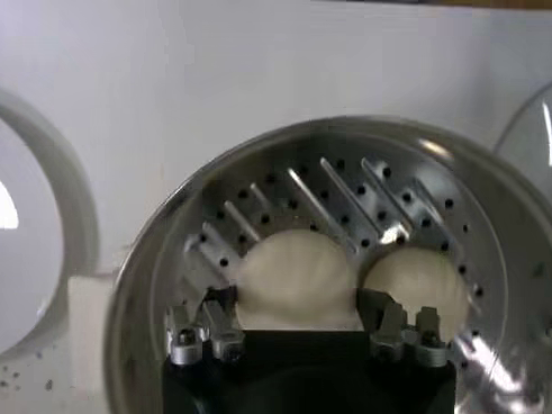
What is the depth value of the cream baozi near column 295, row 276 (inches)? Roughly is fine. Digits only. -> 9
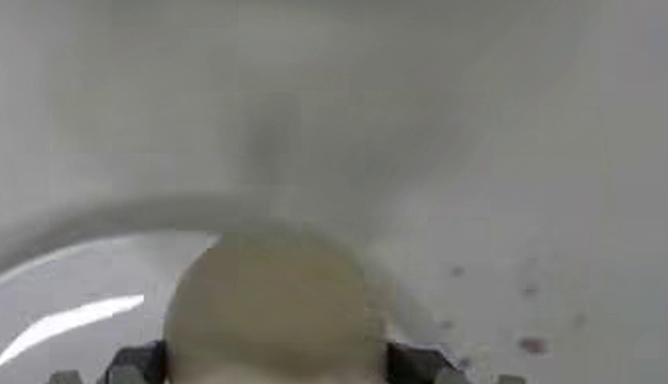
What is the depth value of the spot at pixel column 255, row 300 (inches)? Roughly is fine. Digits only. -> 9
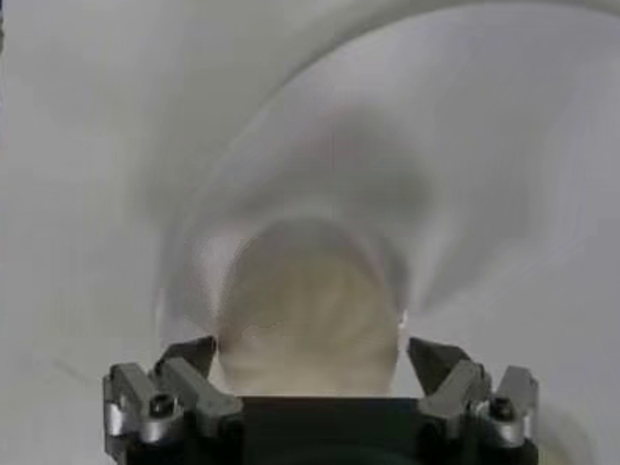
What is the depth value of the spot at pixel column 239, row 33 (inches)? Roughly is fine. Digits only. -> 10
